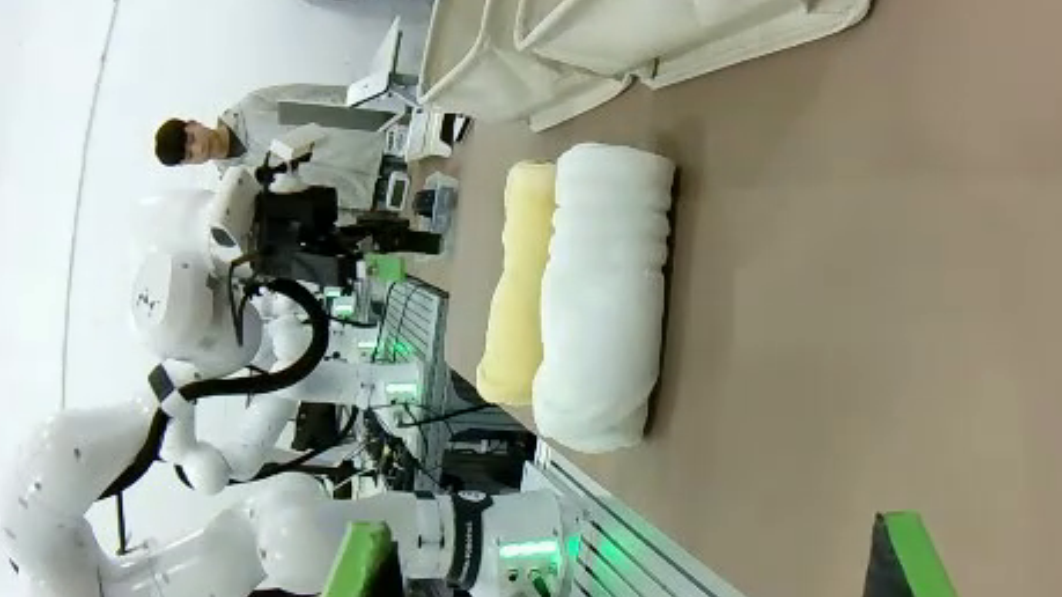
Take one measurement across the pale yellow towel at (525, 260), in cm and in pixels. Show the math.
Real span ≈ 20.8 cm
Edges: (503, 404), (540, 162)
Apparent span = √((540 - 503)² + (404 - 162)²) = 245 px
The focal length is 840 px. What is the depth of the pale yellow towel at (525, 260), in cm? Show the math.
Depth = focal length × real span / apparent span = 840 × 20.8 / 245 = 71.3 cm
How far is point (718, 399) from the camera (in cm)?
51.2
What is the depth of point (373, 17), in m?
5.026
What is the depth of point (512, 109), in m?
0.830
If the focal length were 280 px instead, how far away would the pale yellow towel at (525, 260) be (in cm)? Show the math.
Depth = focal length × real span / apparent span = 280 × 20.8 / 245 = 23.8 cm
